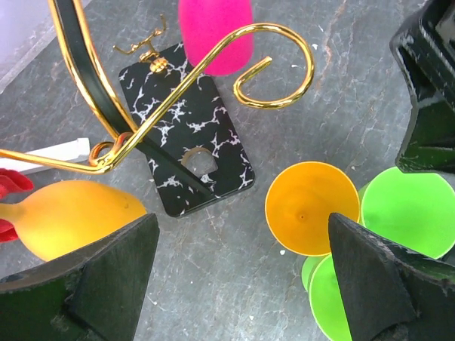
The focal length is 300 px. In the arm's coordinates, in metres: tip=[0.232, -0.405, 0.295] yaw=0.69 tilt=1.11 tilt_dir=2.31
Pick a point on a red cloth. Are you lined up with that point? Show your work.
Red cloth: at (13, 181)
Spot straight below the gripper: (266, 238)
Gap right in the picture ~ -0.328 m
Gap up in the picture ~ 0.075 m
Picture right, in the arm's axes = (cos(yaw), sin(yaw)) = (cos(0.69), sin(0.69)) = (0.771, 0.637)
Picture up, in the arm's axes = (-sin(yaw), cos(yaw)) = (-0.637, 0.771)
Move = gap right * picture right + gap up * picture up = -0.328 * (0.771, 0.637) + 0.075 * (-0.637, 0.771) = (-0.301, -0.151) m
Goal = tip + move = (0.232, -0.405) + (-0.301, -0.151) = (-0.069, -0.556) m
Length of the move = sqrt((-0.301)**2 + (-0.151)**2) = 0.337 m
Lined up (within 0.02 m)? 0.337 >= 0.02, so no
